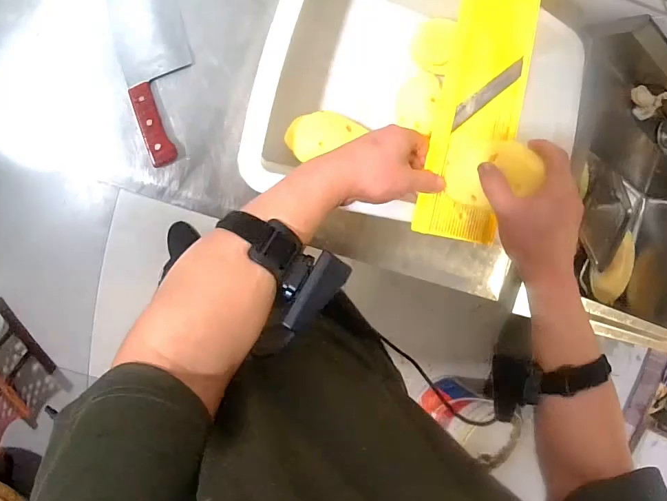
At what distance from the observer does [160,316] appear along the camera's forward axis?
255 millimetres

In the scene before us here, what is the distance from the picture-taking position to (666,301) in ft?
3.908

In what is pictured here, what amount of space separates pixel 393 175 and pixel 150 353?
0.810ft

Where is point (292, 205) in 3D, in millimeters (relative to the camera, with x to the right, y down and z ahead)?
(-32, -35, 325)

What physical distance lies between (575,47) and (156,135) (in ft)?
1.840

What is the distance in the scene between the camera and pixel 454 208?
0.440 meters

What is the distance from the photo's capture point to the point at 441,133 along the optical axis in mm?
419

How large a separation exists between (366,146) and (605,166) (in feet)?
3.089

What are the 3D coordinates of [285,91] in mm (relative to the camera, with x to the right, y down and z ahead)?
(-63, -186, 476)

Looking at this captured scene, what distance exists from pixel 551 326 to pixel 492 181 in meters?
0.143

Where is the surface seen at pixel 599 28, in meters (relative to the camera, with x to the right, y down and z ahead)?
(0.463, -0.421, 0.582)

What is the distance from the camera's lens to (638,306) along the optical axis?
1156 mm

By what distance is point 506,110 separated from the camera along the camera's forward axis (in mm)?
436

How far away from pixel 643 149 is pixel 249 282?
1254mm

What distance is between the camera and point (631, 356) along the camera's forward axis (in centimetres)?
113.4

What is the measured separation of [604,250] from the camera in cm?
99.4

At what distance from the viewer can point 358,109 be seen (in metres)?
0.534
